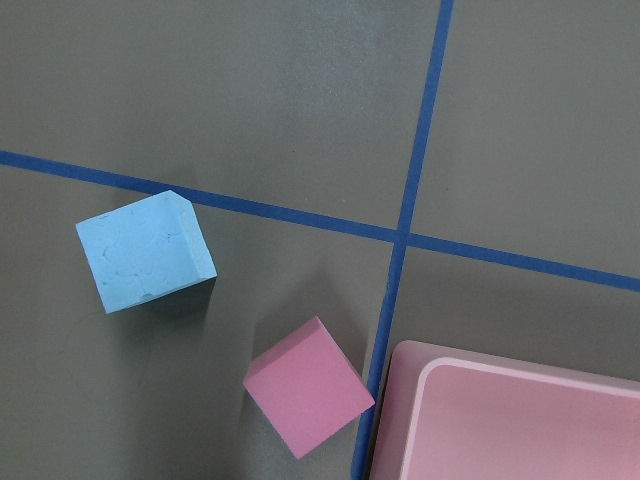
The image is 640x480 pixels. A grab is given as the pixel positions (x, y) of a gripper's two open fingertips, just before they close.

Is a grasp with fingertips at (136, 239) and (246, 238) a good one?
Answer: No

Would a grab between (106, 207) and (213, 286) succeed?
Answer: Yes

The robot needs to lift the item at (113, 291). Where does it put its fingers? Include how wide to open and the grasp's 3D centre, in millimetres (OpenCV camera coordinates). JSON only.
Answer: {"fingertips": [[142, 189], [172, 310]], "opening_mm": 85, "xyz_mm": [-111, 8, 314]}

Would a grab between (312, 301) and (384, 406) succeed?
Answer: No

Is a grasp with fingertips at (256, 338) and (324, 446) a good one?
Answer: Yes

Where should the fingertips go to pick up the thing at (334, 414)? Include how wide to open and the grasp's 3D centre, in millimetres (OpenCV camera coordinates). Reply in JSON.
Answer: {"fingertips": [[259, 415], [357, 343]], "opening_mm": 83, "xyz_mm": [-8, 97, 317]}

